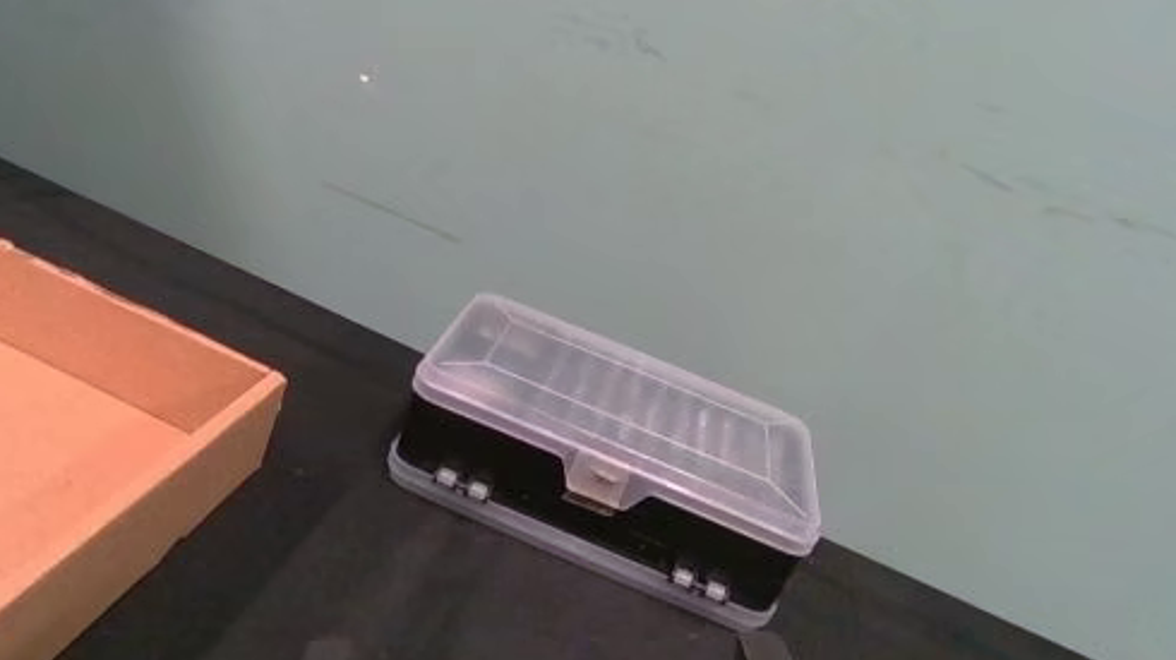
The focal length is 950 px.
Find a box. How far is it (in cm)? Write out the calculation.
Pixel: (548, 430)
Edge pixels: (415, 378), (814, 543)
Size in the image = √((814 - 415)² + (543 - 378)²) = 432 px
Real size ≈ 15.0 cm
Depth = focal length · real size / size in the image = 950 · 15.0 / 432 = 33.0 cm
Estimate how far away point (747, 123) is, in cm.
61.7
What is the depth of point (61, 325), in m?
0.344
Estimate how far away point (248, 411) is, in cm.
30.2
